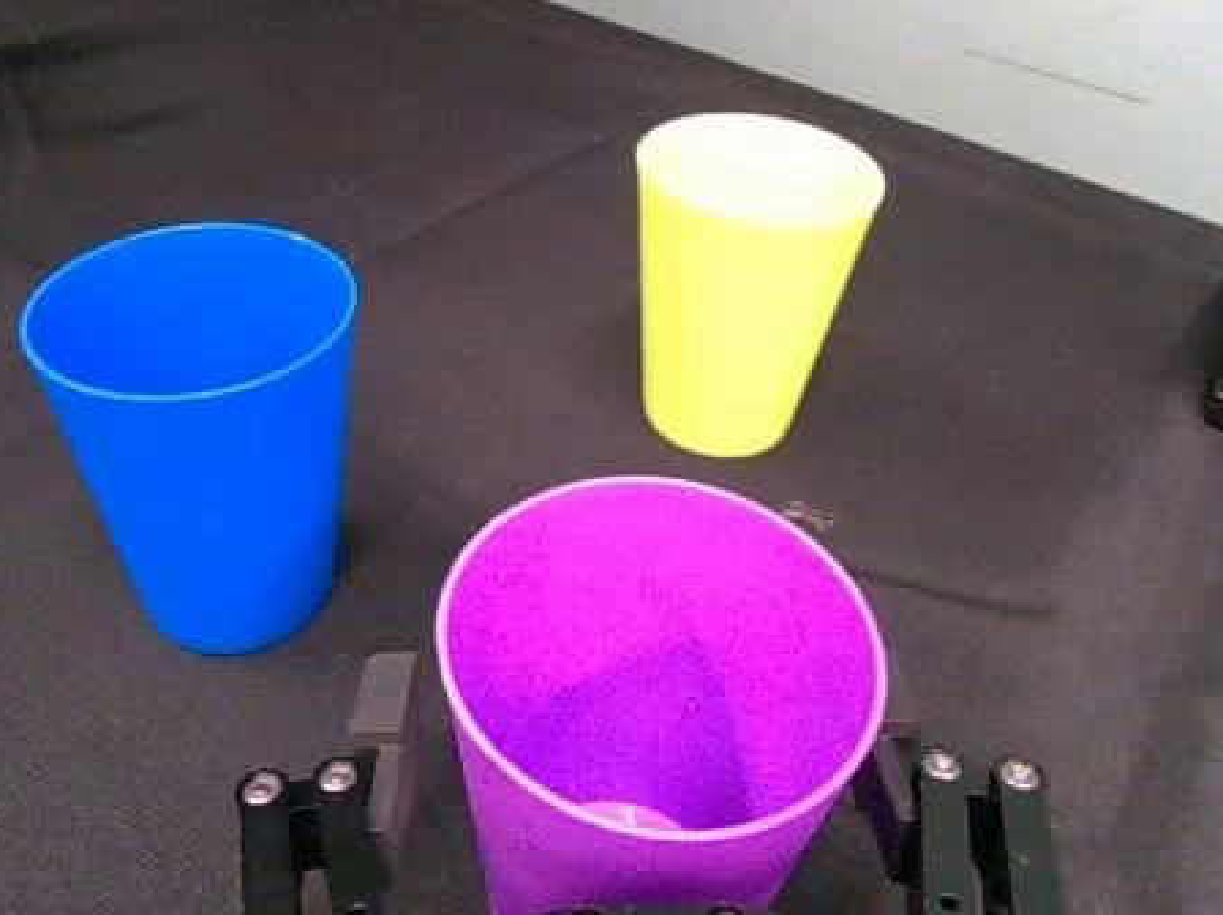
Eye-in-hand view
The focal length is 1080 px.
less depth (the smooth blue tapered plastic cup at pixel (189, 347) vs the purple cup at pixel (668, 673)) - the purple cup
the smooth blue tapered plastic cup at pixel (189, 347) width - 0.055 m
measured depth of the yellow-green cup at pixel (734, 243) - 0.257 m
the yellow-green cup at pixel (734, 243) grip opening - 0.053 m
